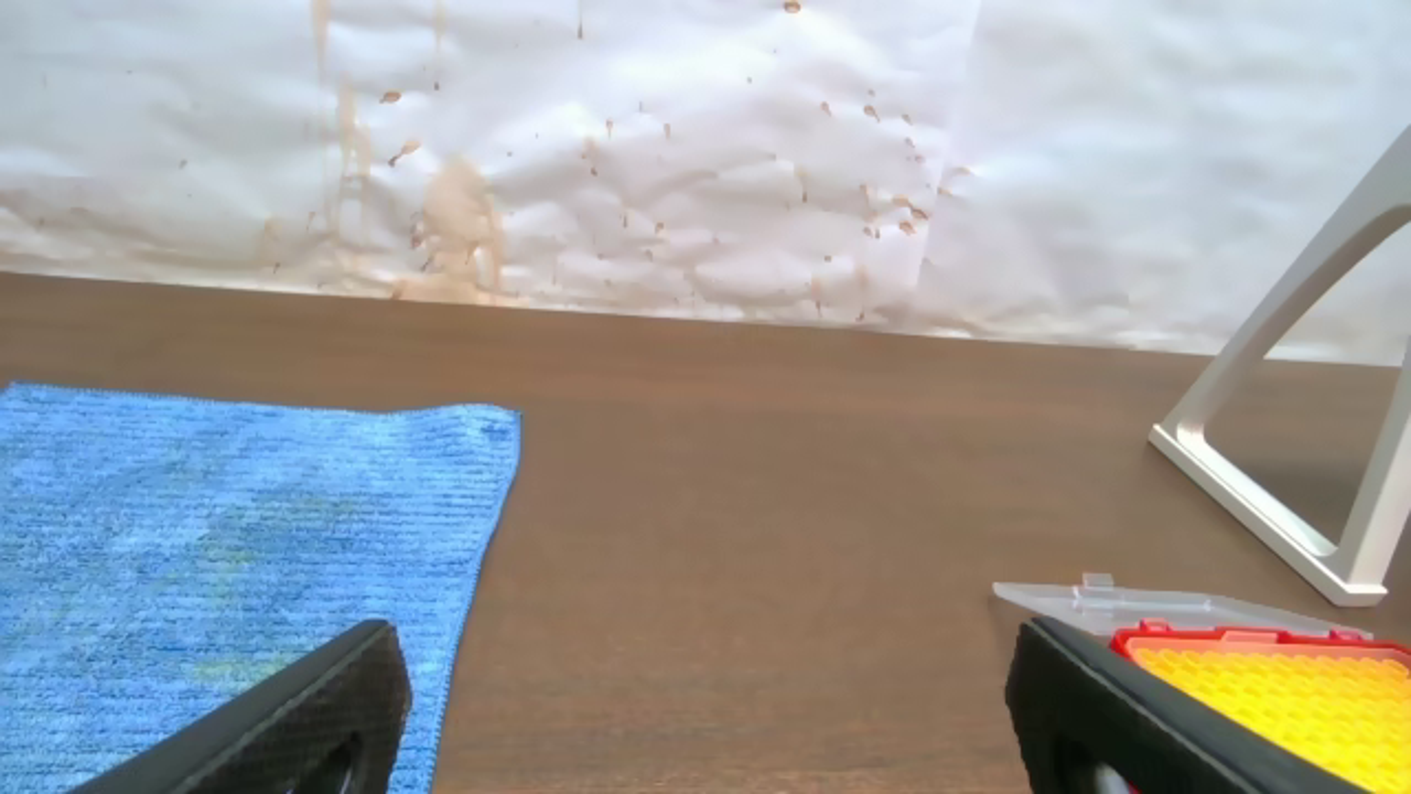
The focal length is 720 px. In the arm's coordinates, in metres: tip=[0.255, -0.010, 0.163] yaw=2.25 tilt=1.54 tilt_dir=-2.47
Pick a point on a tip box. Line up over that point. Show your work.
Tip box: pixel (1257, 676)
Where the gripper would land: below the picture
Error right in the picture ~ 0.216 m
Error up in the picture ~ 0.126 m
Picture right, in the arm's axes = (cos(yaw), sin(yaw)) = (cos(2.25), sin(2.25)) = (-0.628, 0.778)
Picture up, in the arm's axes = (-sin(yaw), cos(yaw)) = (-0.778, -0.628)
Move = error right * picture right + error up * picture up = 0.216 * (-0.628, 0.778) + 0.126 * (-0.778, -0.628) = (-0.234, 0.089) m
New position = tip + move = (0.255, -0.010) + (-0.234, 0.089) = (0.021, 0.079) m
Length of the move = sqrt((-0.234)**2 + 0.089**2) = 0.250 m
Lined up to begin with (within 0.02 m)? 0.250 >= 0.02, so no
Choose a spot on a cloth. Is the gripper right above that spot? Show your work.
Cloth: pixel (199, 550)
Where the gripper would land: below the picture
Error right in the picture ~ -0.220 m
Error up in the picture ~ 0.172 m
Picture right, in the arm's axes = (cos(yaw), sin(yaw)) = (cos(2.25), sin(2.25)) = (-0.628, 0.778)
Picture up, in the arm's axes = (-sin(yaw), cos(yaw)) = (-0.778, -0.628)
Move = error right * picture right + error up * picture up = -0.220 * (-0.628, 0.778) + 0.172 * (-0.778, -0.628) = (0.004, -0.279) m
New position = tip + move = (0.255, -0.010) + (0.004, -0.279) = (0.259, -0.289) m
Length of the move = sqrt(0.004**2 + (-0.279)**2) = 0.279 m
Lined up (within 0.02 m)? 0.279 >= 0.02, so no
